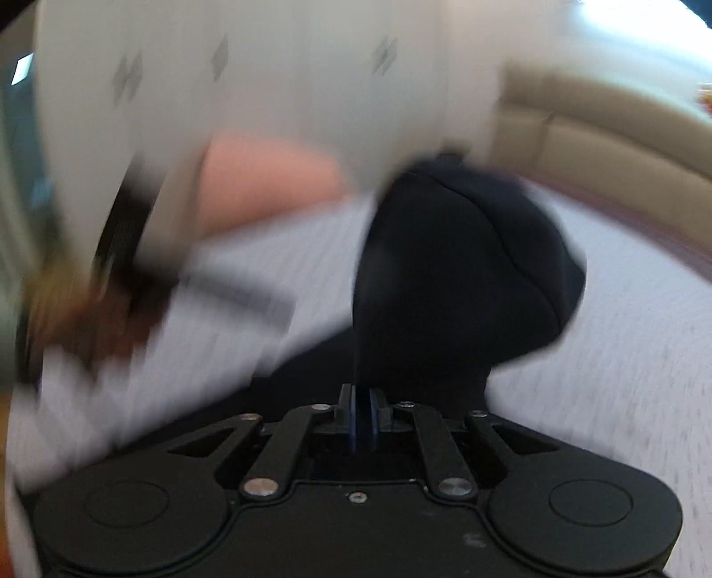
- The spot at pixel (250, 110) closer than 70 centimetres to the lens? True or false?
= false
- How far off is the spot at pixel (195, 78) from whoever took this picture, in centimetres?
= 93.7
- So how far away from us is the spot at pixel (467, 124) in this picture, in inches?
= 65.9
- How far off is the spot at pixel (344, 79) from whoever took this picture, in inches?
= 53.0
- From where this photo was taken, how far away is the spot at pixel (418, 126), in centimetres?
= 176.7
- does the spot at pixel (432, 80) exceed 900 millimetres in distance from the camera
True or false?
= true
